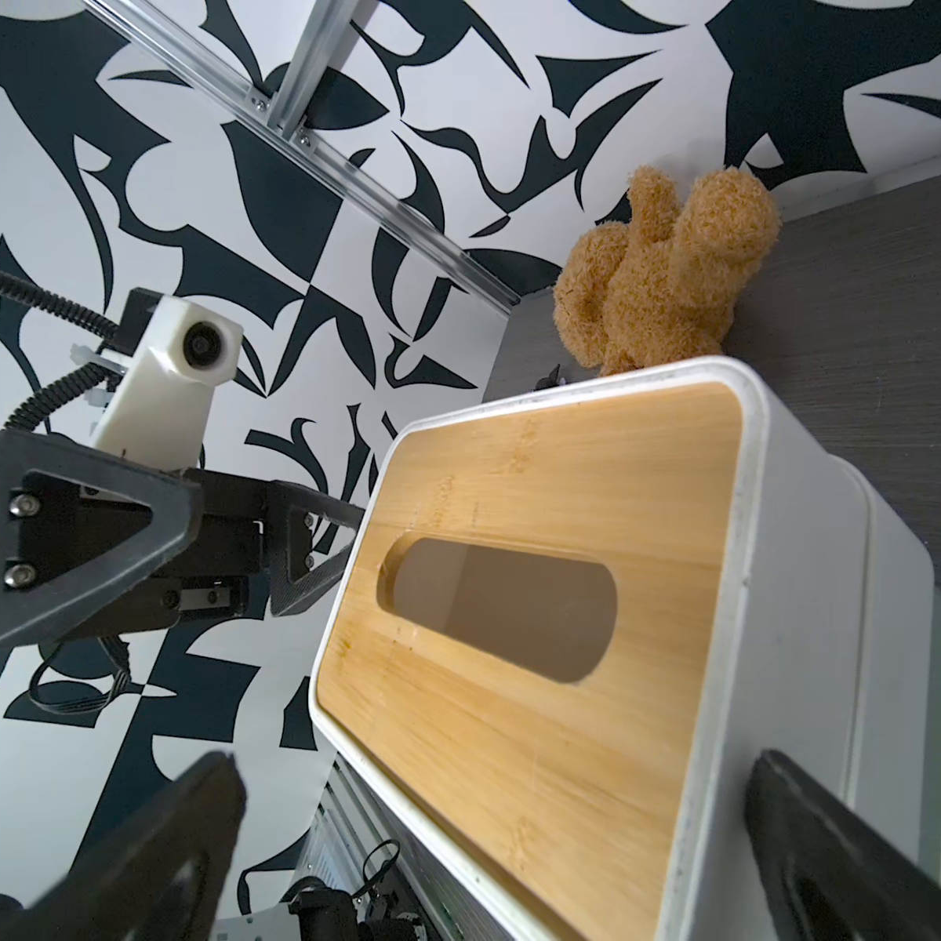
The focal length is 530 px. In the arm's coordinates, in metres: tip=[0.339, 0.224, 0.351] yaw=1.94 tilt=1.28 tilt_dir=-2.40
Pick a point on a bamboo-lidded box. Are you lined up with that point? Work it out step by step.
Bamboo-lidded box: pixel (640, 596)
Spot straight below the gripper: (593, 791)
Offset right in the picture ~ 0.017 m
Offset up in the picture ~ 0.034 m
Picture right, in the arm's axes = (cos(yaw), sin(yaw)) = (cos(1.94), sin(1.94)) = (-0.361, 0.933)
Picture up, in the arm's axes = (-sin(yaw), cos(yaw)) = (-0.933, -0.361)
Move = offset right * picture right + offset up * picture up = 0.017 * (-0.361, 0.933) + 0.034 * (-0.933, -0.361) = (-0.038, 0.004) m
Goal = tip + move = (0.339, 0.224) + (-0.038, 0.004) = (0.301, 0.228) m
Distance to move = sqrt((-0.038)**2 + 0.004**2) = 0.038 m
Lined up (within 0.02 m)? 0.038 >= 0.02, so no
